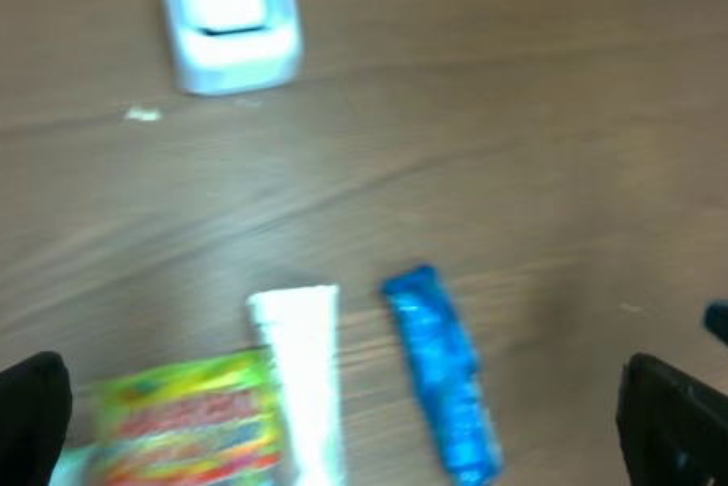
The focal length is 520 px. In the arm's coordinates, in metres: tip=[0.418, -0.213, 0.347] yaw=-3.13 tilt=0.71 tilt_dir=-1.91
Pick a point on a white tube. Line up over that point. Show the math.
White tube: pixel (294, 315)
Spot straight below the gripper: (211, 324)
Offset right in the picture ≈ 0.061 m
Offset up in the picture ≈ 0.008 m
Picture right, in the arm's axes = (cos(yaw), sin(yaw)) = (cos(-3.13), sin(-3.13)) = (-1.000, -0.012)
Picture up, in the arm's axes = (-sin(yaw), cos(yaw)) = (0.012, -1.000)
Move = offset right × picture right + offset up × picture up = 0.061 × (-1.000, -0.012) + 0.008 × (0.012, -1.000) = (-0.061, -0.009) m
Target = tip + move = (0.418, -0.213) + (-0.061, -0.009) = (0.357, -0.222) m
Distance to move = √((-0.061)² + (-0.009)²) = 0.062 m
Lined up before moving (within 0.02 m)? 0.062 ≥ 0.02, so no
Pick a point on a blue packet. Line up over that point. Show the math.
Blue packet: pixel (433, 334)
Spot straight below the gripper: (211, 324)
Offset right in the picture ≈ 0.185 m
Offset up in the picture ≈ -0.007 m
Picture right, in the arm's axes = (cos(yaw), sin(yaw)) = (cos(-3.13), sin(-3.13)) = (-1.000, -0.012)
Picture up, in the arm's axes = (-sin(yaw), cos(yaw)) = (0.012, -1.000)
Move = offset right × picture right + offset up × picture up = 0.185 × (-1.000, -0.012) + (-0.007) × (0.012, -1.000) = (-0.185, 0.005) m
Target = tip + move = (0.418, -0.213) + (-0.185, 0.005) = (0.233, -0.208) m
Distance to move = √((-0.185)² + 0.005²) = 0.185 m
Lined up before moving (within 0.02 m)? 0.185 ≥ 0.02, so no
